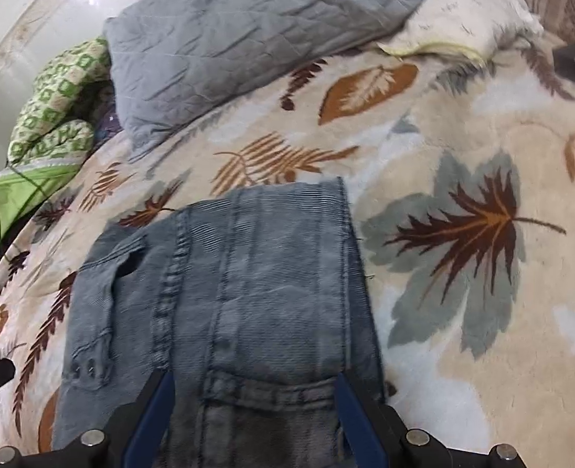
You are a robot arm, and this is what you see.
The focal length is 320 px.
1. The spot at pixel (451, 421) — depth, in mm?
123 millimeters.
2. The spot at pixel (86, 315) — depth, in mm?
200 millimeters.
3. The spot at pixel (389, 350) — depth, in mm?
158 millimeters.
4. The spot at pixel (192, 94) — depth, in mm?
494 millimeters.
